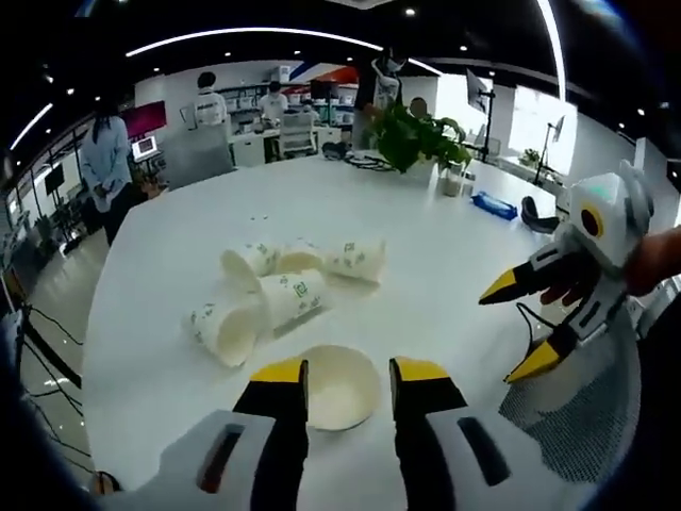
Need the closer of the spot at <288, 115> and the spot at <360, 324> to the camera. the spot at <360, 324>
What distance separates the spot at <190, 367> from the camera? ~8.6 in
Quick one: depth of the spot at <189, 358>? ~9.0 in
